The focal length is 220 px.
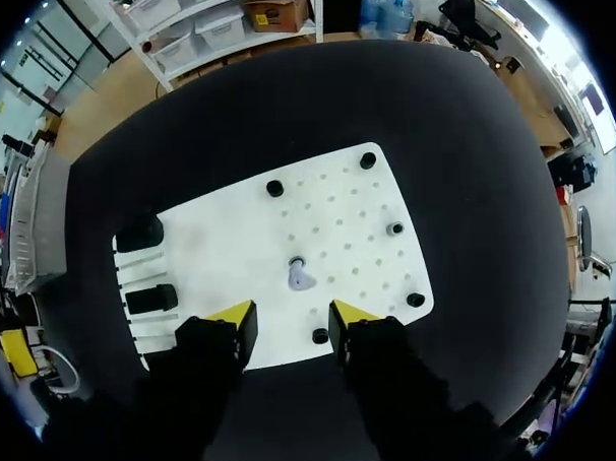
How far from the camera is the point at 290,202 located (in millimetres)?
171

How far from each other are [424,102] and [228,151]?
0.22m

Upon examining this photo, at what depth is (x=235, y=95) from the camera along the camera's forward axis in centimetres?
19.7

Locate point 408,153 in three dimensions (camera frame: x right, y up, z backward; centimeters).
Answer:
(9.5, 7.2, -17.9)

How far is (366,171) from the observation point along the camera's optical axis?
17.3 centimetres

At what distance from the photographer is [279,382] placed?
15.3cm

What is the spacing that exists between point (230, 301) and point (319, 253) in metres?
0.08

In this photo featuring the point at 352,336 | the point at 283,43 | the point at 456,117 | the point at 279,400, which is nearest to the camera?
the point at 352,336

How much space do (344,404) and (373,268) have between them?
5.21 inches

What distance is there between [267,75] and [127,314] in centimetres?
31.4

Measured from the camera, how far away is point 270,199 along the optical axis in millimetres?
171

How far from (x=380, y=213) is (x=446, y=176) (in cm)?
8.7

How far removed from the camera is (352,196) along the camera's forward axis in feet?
0.56

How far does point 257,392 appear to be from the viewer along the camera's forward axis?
15.1 centimetres

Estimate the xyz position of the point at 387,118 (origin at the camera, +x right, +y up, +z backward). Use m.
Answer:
(0.082, 0.113, -0.185)

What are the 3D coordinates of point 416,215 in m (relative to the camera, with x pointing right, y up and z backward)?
(0.094, 0.012, -0.170)

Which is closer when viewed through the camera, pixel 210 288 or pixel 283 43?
pixel 210 288

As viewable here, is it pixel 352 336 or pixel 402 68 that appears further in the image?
pixel 402 68

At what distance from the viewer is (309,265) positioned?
163mm

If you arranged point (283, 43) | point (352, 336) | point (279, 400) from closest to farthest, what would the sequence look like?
point (352, 336)
point (279, 400)
point (283, 43)

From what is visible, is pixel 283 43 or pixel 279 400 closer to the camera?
pixel 279 400

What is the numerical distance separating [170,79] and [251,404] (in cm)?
171.6

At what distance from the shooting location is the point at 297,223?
0.551ft
